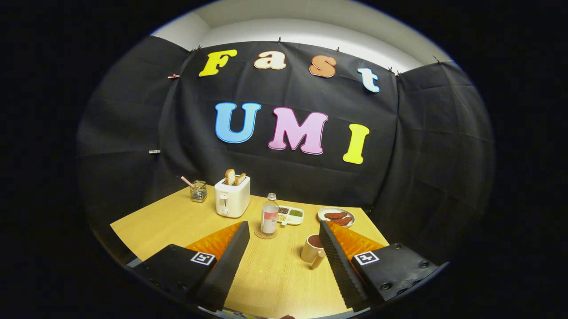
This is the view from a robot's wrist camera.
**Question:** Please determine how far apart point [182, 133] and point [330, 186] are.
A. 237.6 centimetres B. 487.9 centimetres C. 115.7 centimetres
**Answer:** C. 115.7 centimetres

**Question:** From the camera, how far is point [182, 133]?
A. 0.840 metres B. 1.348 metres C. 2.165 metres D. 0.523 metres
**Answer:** A. 0.840 metres

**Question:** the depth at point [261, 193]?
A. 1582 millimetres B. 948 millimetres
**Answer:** B. 948 millimetres

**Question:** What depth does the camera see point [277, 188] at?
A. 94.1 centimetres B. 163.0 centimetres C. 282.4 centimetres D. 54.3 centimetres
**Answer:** A. 94.1 centimetres

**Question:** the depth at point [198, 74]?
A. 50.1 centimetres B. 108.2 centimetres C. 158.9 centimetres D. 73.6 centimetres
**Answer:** D. 73.6 centimetres

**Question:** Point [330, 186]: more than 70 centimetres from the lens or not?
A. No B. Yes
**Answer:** B. Yes

